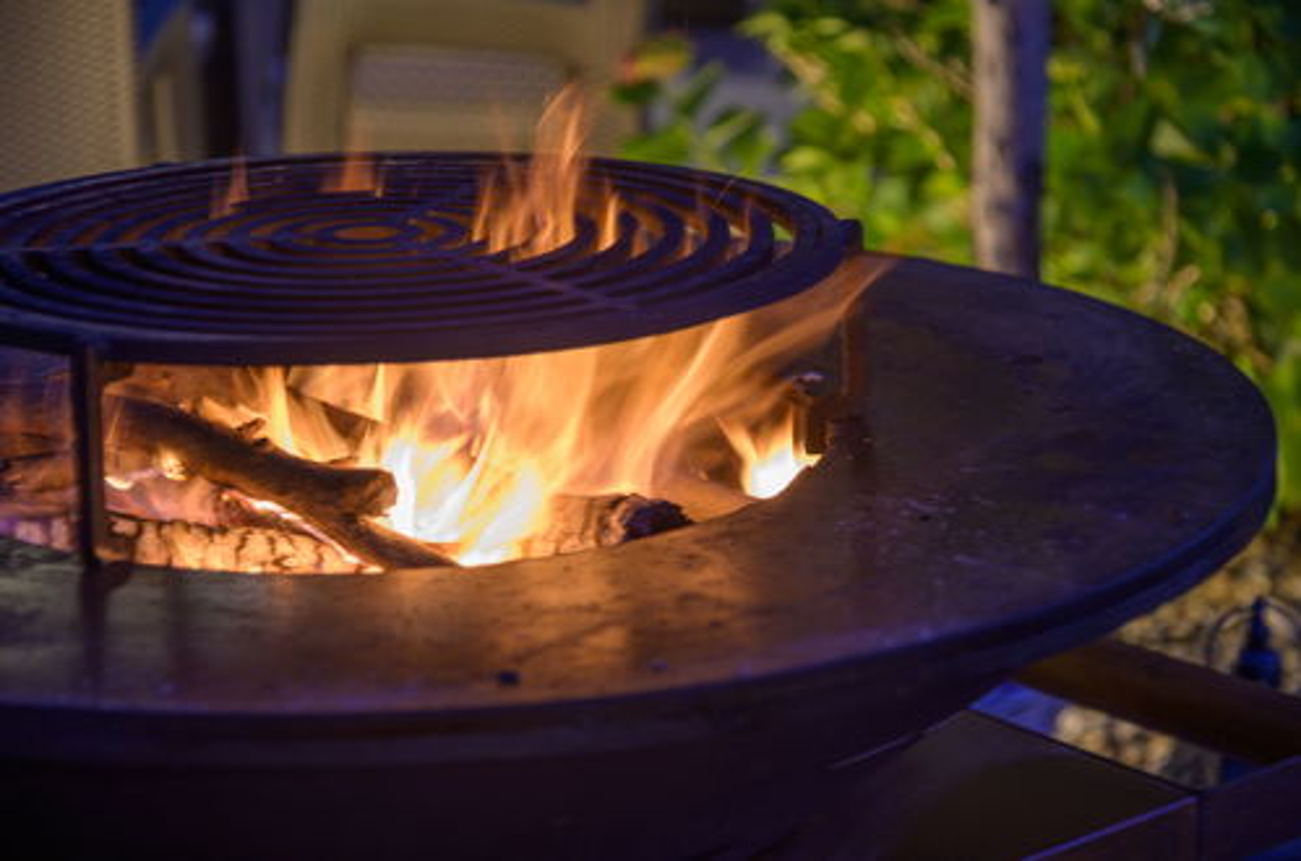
Input: Tell me which of the spot at pixel [647, 614] and the burning log at pixel [280, 481] is more distant from the lens.
Output: the burning log at pixel [280, 481]
Input: I'd like the distance from the camera to the spot at pixel [27, 447]. Report lengths in metres.
Output: 1.48 m
Input: From the burning log at pixel [280, 481], how far is the spot at pixel [342, 431] (metres)?
Output: 0.10 m
Input: The spot at pixel [932, 455] — depth (metres)?
Output: 1.41 m
Input: depth from camera for the spot at pixel [342, 431]
Report lengths in metres.
Output: 1.50 m
